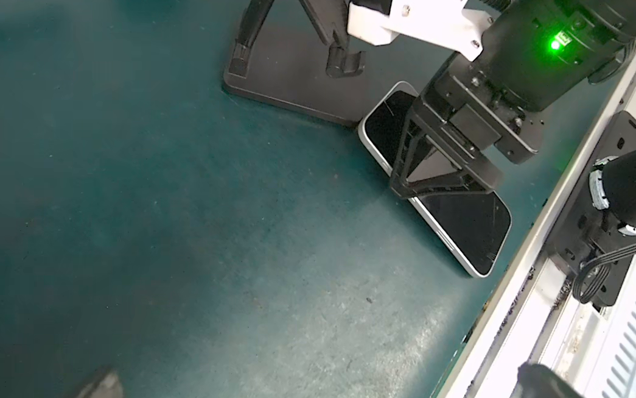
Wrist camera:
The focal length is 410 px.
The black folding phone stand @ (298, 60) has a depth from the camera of 33.3 cm.
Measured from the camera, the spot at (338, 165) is 32.3 cm away.
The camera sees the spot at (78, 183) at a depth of 26.6 cm.
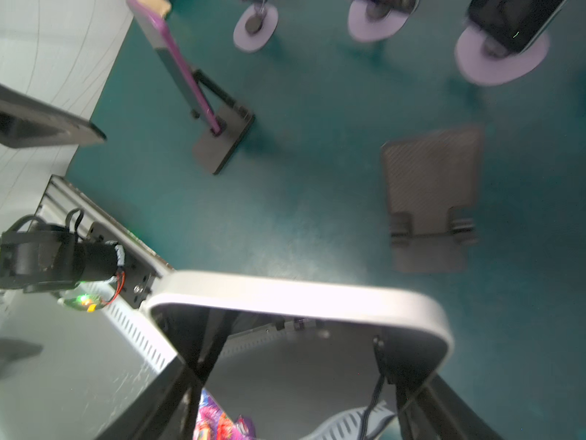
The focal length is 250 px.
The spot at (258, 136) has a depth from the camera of 38.7 cm.
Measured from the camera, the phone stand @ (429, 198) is 20.2 cm away.
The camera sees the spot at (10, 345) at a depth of 56.3 cm.
